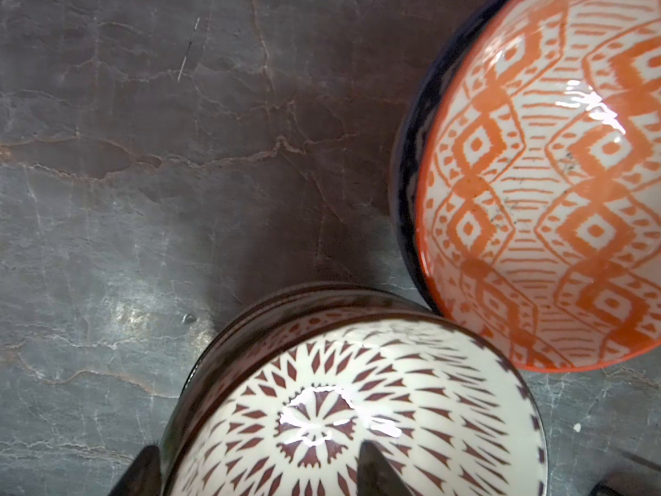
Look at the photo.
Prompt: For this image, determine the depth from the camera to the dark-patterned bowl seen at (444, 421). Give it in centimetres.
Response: The dark-patterned bowl seen at (444, 421) sits about 14.9 cm away.

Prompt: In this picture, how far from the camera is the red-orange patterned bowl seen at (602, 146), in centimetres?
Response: Roughly 16.7 cm from the viewpoint.

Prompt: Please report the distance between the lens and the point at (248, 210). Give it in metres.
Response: Close to 0.173 m.

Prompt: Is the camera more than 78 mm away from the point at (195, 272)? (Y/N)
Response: Y.

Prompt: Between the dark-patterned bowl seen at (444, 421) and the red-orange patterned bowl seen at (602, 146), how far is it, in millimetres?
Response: 114 mm

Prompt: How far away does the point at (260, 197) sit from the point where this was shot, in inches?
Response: About 6.8 in from the camera.

